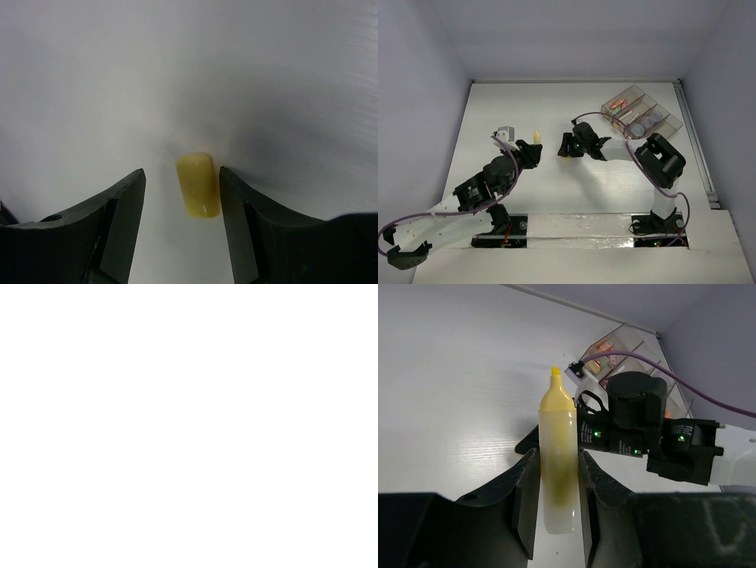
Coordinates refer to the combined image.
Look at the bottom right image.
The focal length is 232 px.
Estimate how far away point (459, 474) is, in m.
0.36
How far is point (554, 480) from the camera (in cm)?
13.5
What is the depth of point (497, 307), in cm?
54.1
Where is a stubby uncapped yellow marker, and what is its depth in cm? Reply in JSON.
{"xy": [556, 414], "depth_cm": 12.7}
